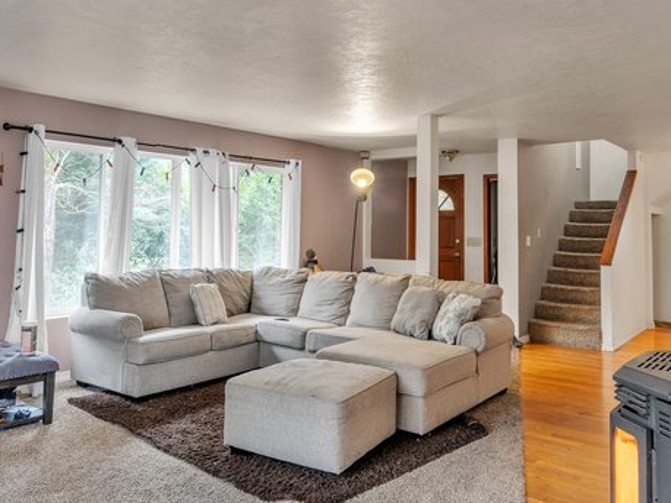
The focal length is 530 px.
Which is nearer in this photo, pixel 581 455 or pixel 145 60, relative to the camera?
pixel 581 455

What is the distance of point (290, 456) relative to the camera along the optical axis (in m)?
2.63

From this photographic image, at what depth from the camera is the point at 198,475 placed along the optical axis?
8.42ft

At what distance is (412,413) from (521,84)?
2.51 m

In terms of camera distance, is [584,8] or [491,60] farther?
[491,60]

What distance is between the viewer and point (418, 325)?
12.7ft

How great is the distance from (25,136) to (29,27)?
158 cm

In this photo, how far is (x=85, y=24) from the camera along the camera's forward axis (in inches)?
116

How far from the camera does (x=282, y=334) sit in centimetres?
442

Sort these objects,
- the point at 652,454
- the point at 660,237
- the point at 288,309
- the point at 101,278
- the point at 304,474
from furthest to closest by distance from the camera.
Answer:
the point at 660,237, the point at 288,309, the point at 101,278, the point at 304,474, the point at 652,454

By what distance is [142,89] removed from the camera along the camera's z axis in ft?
14.0

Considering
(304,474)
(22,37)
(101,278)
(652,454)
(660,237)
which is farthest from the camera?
(660,237)

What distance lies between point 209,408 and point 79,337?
4.33ft

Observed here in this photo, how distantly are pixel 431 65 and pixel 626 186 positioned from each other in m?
4.28

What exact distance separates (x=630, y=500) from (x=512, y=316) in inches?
189

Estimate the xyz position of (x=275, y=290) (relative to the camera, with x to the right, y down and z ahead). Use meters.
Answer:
(-0.58, 0.39, 5.23)

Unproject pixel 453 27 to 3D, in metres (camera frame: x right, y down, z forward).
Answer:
(0.63, -1.19, 2.91)

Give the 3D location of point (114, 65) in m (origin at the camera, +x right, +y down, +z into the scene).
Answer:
(-1.46, -1.23, 3.63)

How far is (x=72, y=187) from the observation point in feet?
15.4

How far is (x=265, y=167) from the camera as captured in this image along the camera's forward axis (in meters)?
6.16

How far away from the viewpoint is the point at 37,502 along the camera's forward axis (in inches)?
90.5

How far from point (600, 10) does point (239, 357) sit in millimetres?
3466

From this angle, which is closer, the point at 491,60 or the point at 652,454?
the point at 652,454
